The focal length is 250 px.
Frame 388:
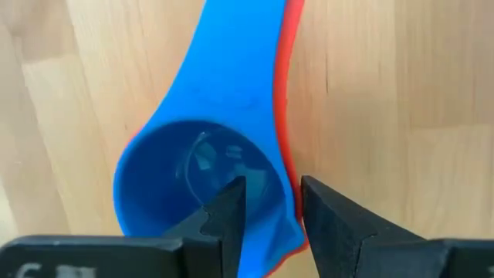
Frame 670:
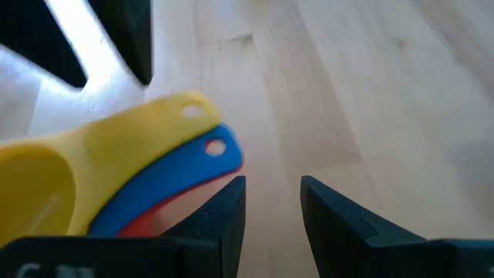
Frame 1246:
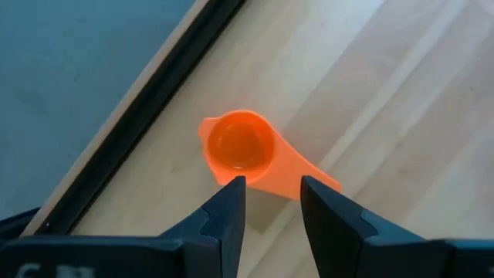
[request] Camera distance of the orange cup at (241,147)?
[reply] Approximately 22.5 cm
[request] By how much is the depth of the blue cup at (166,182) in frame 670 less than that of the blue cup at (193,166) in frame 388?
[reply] 4.0 cm
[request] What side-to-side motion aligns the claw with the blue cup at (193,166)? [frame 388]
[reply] Left 4.2 cm
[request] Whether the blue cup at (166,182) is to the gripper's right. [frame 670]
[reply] No
